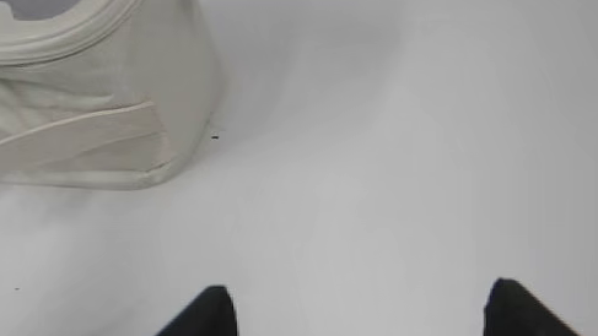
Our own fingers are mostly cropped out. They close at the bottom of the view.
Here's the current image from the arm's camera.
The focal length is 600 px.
Question: how far is the bag at (98, 79) off the gripper centerline, left or right in cm?
Answer: left by 13.4 centimeters

Question: Ignoring left-right and up-down, how far ahead of the fingers along the tool axis is the bag at (98, 79) in cm?
Answer: 22.1 centimeters

